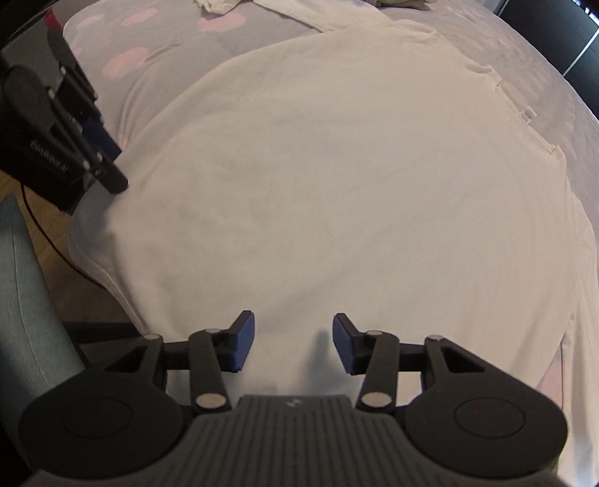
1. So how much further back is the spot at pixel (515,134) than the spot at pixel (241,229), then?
~115 mm
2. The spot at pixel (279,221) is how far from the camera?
~230 mm
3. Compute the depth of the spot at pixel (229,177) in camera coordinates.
~238 mm
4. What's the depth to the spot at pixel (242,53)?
~297 mm
